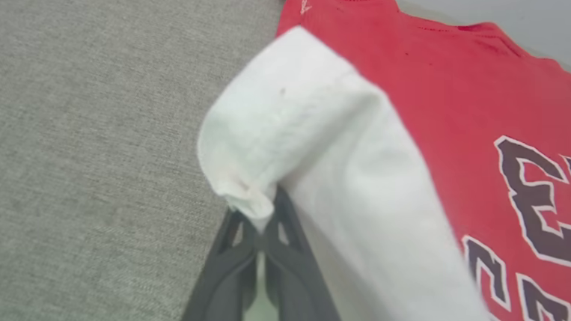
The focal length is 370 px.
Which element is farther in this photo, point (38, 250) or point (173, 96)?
point (173, 96)

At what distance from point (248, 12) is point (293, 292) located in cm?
22.8

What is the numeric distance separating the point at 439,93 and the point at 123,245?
21.5 centimetres

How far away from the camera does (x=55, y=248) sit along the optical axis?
0.412ft

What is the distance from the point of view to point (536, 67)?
1.066 ft

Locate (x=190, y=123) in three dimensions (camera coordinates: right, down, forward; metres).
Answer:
(-0.046, -0.018, 0.176)

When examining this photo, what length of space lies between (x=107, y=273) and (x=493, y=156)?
0.697 feet

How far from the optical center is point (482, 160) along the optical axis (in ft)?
0.702

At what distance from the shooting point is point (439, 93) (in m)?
0.250

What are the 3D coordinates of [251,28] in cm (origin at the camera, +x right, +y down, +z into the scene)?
(-2.3, -8.6, 24.1)

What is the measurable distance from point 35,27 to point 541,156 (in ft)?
1.007

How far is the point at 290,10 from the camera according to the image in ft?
0.877

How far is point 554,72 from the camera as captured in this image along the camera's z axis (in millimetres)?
328

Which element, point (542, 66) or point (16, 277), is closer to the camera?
point (16, 277)

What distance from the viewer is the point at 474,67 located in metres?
0.288

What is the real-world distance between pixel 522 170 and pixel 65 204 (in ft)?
0.781

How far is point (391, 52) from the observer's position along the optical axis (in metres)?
0.269

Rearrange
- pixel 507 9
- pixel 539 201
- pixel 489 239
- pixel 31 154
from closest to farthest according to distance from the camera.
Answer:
pixel 31 154
pixel 489 239
pixel 539 201
pixel 507 9

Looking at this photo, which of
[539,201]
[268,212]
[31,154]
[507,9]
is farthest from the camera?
[507,9]

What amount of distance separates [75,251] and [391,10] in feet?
0.962

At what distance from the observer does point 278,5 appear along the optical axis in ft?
0.898

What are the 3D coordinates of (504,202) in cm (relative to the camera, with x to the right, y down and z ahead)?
(11.6, 2.2, 19.5)

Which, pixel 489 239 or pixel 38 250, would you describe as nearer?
pixel 38 250
